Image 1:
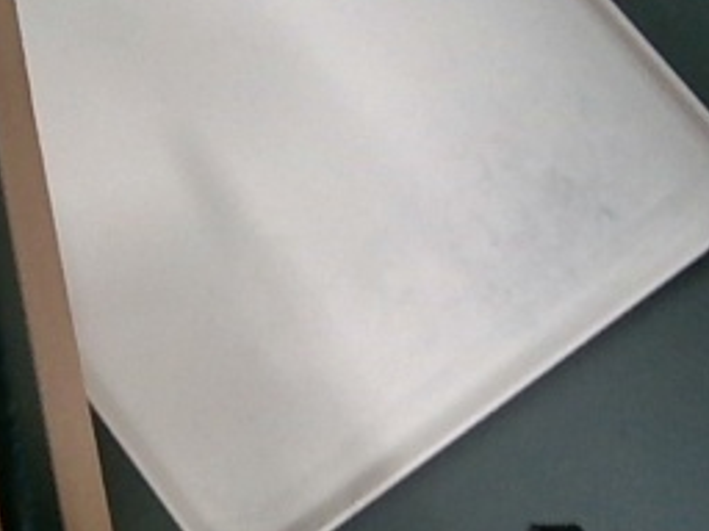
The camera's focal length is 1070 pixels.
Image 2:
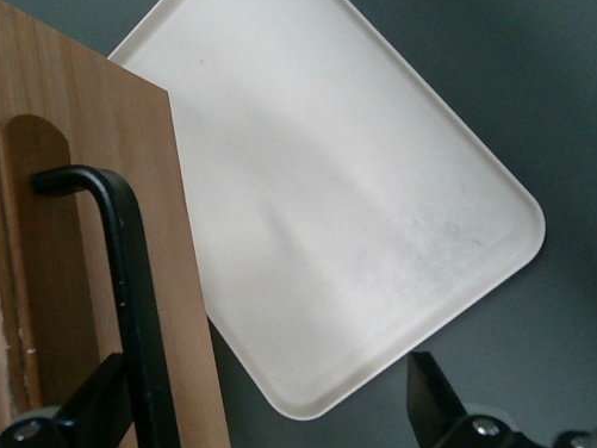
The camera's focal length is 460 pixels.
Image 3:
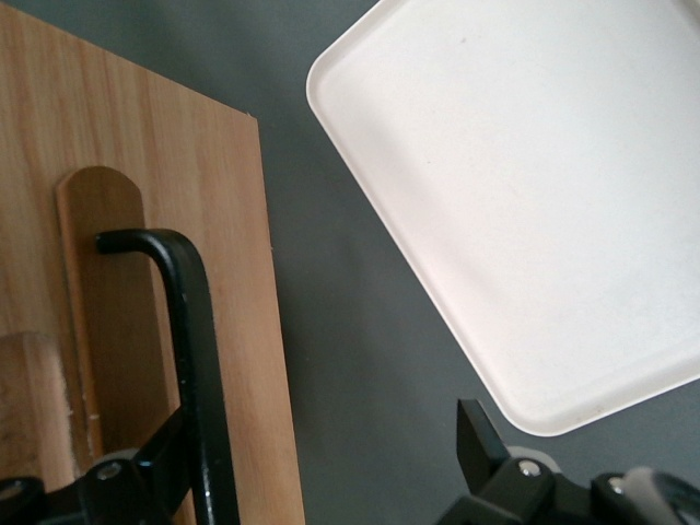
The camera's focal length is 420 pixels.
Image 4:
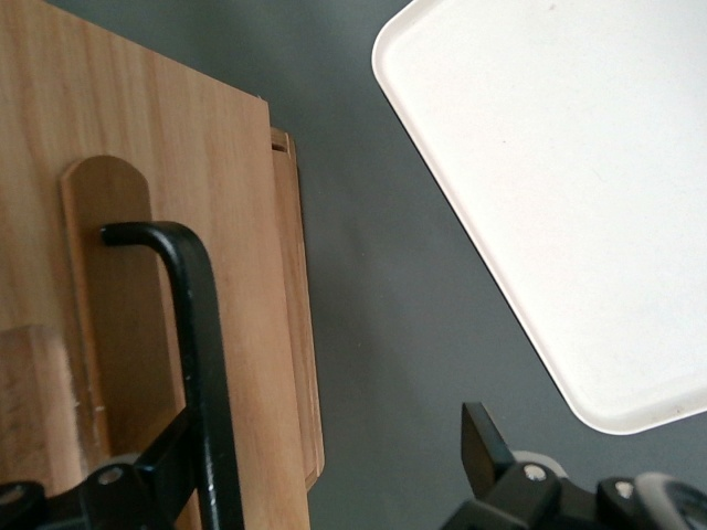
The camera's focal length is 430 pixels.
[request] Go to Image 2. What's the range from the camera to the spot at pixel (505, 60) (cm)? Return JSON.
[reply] {"estimate_cm": 34.5}
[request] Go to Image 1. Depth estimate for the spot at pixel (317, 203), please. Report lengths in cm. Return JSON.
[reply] {"estimate_cm": 43.9}
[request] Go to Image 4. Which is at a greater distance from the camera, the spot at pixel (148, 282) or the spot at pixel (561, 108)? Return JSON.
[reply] {"estimate": "spot at pixel (561, 108)"}
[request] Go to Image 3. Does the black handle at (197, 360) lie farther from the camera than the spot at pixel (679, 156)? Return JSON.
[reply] {"estimate": false}
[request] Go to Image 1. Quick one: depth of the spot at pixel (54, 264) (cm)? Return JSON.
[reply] {"estimate_cm": 26.4}
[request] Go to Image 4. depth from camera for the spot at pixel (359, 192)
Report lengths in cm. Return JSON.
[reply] {"estimate_cm": 39.2}
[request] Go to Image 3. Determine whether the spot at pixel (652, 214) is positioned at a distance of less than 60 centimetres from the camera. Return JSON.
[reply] {"estimate": true}
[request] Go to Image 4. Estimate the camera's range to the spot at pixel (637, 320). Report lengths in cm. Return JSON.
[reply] {"estimate_cm": 32.2}
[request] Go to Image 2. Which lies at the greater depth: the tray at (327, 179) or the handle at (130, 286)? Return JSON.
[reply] {"estimate": "tray"}
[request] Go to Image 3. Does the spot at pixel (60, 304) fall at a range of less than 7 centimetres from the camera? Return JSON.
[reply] {"estimate": false}
